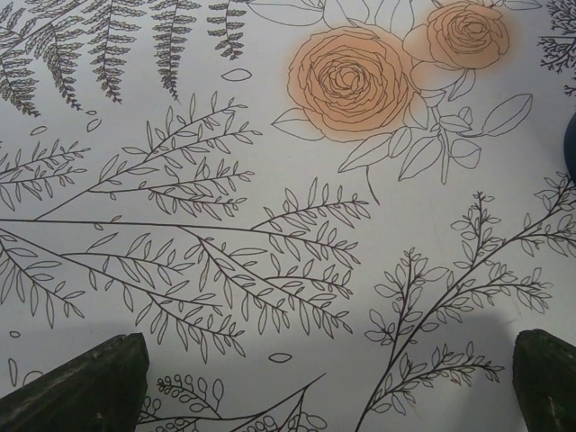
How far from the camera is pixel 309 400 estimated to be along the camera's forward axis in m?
0.096

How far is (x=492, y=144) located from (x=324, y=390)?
83 millimetres

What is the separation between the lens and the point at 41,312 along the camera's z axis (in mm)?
109

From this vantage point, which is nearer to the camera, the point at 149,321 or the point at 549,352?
the point at 549,352

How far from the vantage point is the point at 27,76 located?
0.428 feet

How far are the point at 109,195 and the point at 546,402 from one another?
121 millimetres

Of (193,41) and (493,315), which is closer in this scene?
(493,315)

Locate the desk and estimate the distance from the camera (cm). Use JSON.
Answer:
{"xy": [208, 135], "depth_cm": 11.9}

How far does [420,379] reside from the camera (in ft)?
0.311

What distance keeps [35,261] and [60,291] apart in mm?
12

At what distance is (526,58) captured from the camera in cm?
11.5

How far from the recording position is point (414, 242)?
104 mm

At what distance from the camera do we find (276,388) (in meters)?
0.098

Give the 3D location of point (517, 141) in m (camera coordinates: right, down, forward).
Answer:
(0.068, -0.022, 0.109)

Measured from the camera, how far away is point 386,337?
9.8cm

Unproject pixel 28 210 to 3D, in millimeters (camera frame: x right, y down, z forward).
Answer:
(-74, -2, 118)

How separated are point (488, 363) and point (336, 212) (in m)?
0.055

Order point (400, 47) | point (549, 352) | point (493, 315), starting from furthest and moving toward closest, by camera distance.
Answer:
point (400, 47)
point (493, 315)
point (549, 352)
